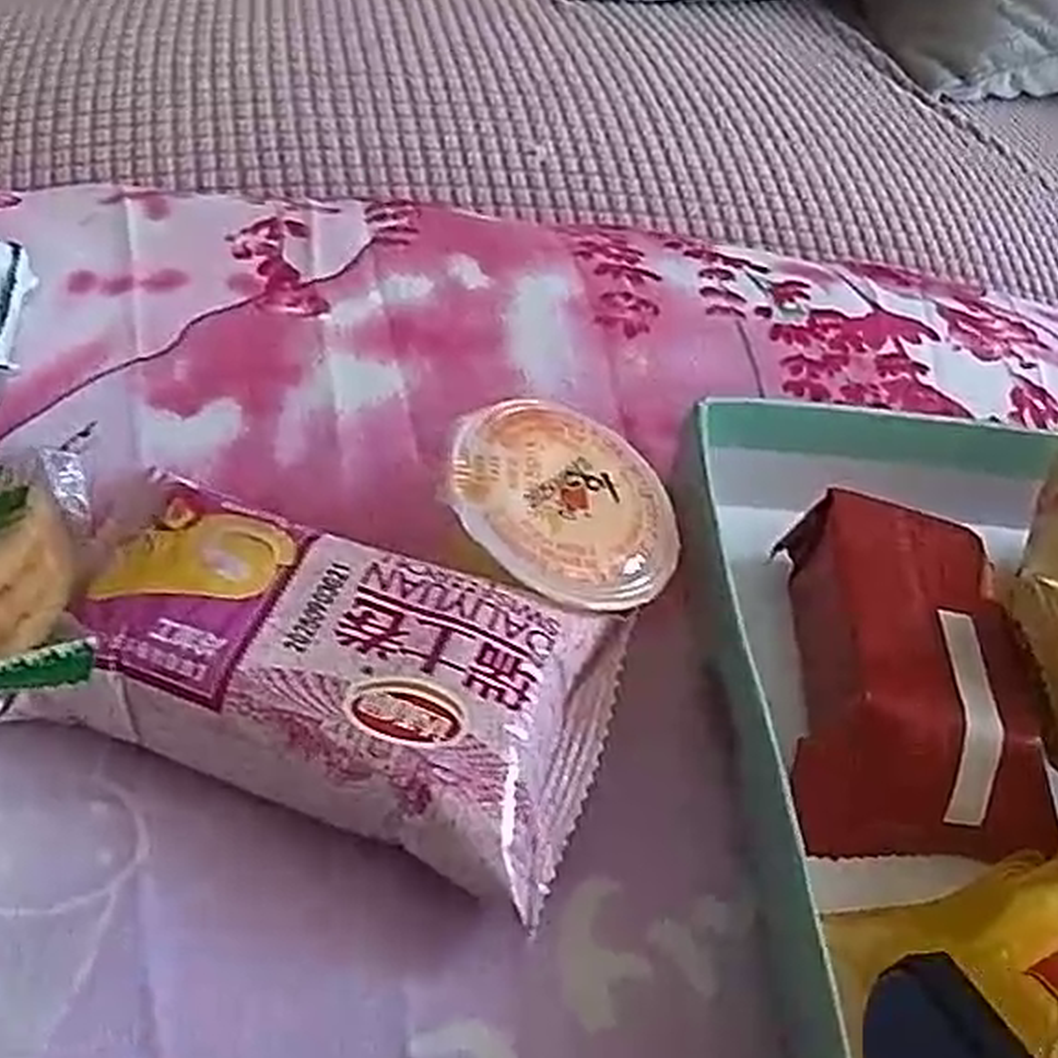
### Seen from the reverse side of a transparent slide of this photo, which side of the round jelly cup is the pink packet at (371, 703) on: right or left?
Right

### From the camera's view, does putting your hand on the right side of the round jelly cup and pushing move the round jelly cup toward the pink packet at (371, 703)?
Yes

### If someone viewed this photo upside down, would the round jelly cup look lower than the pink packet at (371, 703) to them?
Yes

